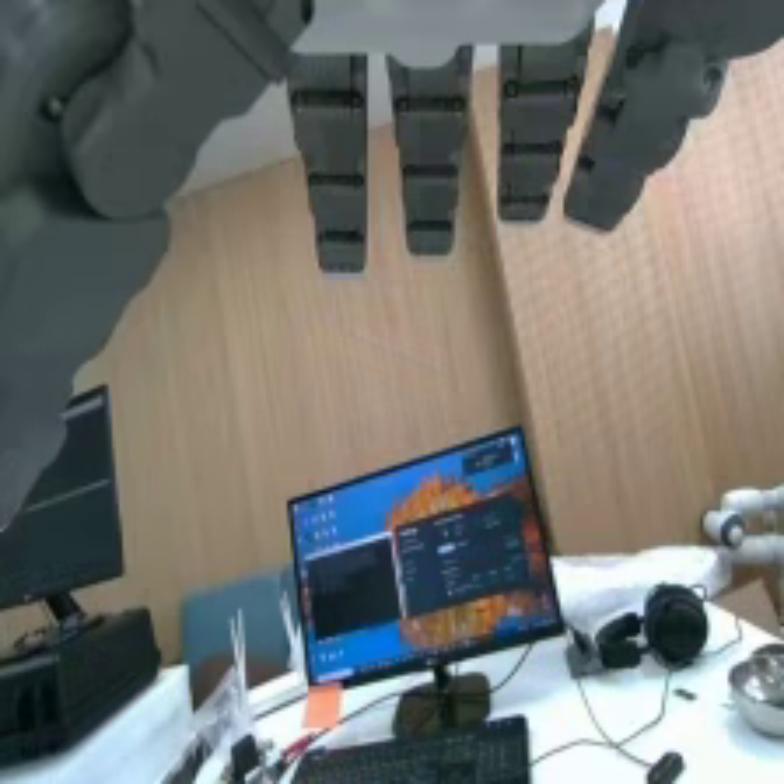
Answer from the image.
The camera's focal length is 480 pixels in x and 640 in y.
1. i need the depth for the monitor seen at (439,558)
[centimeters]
The camera is 101.5 centimeters from the monitor seen at (439,558).
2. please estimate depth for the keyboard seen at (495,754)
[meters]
Depth: 0.794 meters.
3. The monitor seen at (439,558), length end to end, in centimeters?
Roughly 54.1 centimeters.
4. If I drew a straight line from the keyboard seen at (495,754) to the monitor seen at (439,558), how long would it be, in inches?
Around 11.9 inches, point to point.
